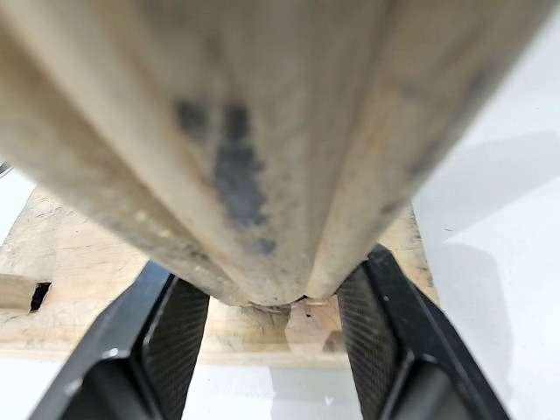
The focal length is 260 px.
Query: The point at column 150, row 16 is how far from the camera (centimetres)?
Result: 2.6 centimetres
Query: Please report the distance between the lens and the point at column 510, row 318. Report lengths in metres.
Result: 0.098 metres
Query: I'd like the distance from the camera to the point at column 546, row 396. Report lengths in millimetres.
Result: 84 millimetres
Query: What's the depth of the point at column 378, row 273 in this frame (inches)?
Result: 2.6 inches
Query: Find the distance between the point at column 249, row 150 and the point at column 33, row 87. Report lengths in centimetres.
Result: 2.6 centimetres
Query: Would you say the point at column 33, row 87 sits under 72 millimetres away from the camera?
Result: yes
